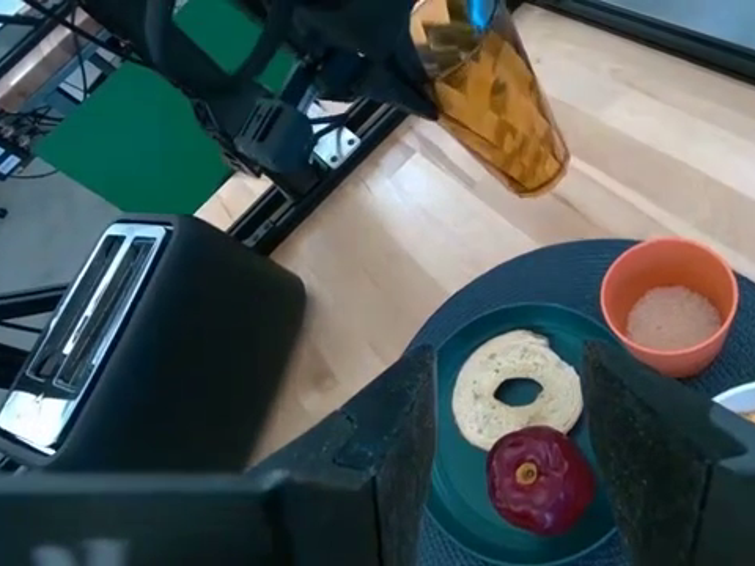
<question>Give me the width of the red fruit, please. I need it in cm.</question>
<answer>6.8 centimeters</answer>
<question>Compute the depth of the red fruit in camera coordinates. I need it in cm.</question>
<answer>32.0 centimeters</answer>
